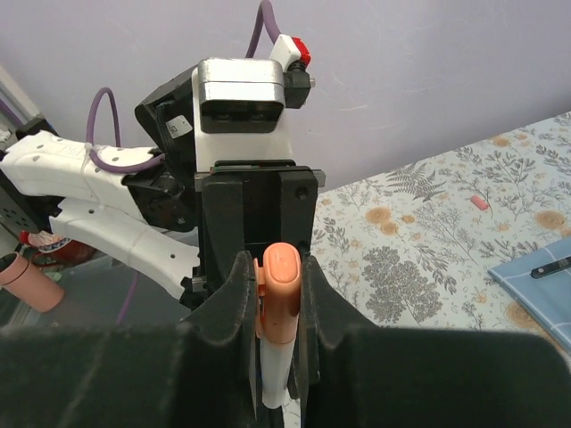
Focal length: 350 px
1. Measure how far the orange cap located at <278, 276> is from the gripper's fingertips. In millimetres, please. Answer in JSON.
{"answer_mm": 29}
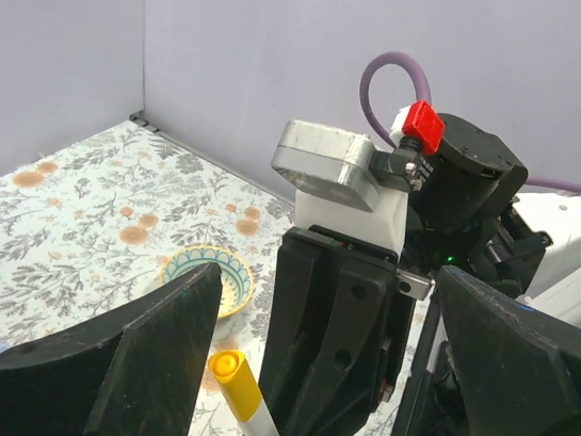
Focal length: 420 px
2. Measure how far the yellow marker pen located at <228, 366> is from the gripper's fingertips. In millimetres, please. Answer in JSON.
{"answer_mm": 46}
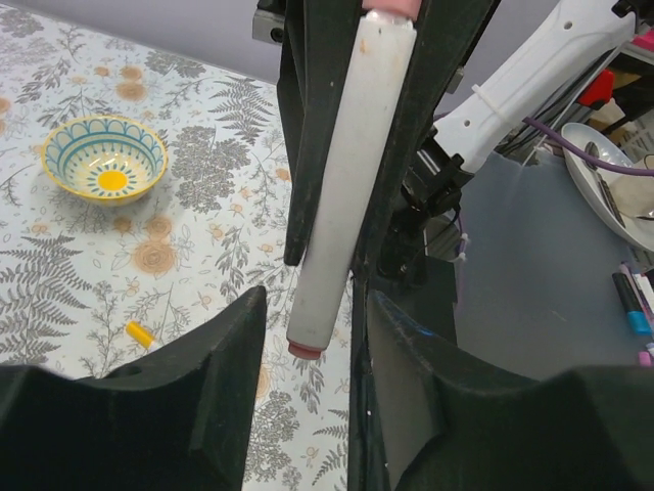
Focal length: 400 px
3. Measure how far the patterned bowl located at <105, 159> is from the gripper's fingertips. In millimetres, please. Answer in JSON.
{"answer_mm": 436}
